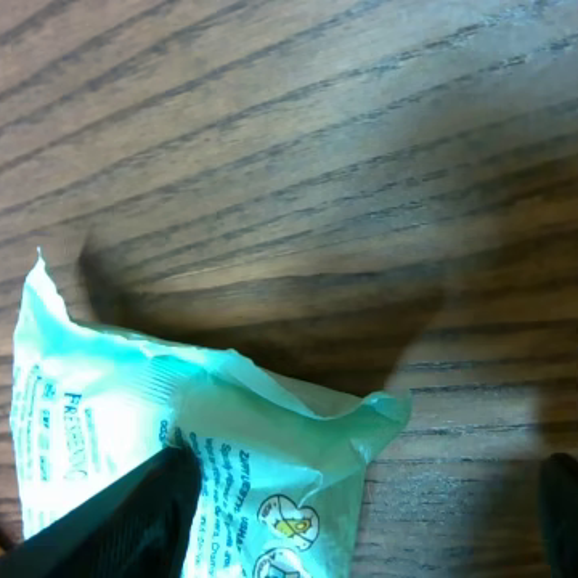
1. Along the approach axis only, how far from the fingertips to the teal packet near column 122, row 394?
About 0.8 cm.
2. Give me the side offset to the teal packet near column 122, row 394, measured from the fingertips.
4.6 cm left.
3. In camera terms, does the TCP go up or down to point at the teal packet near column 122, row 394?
Up.
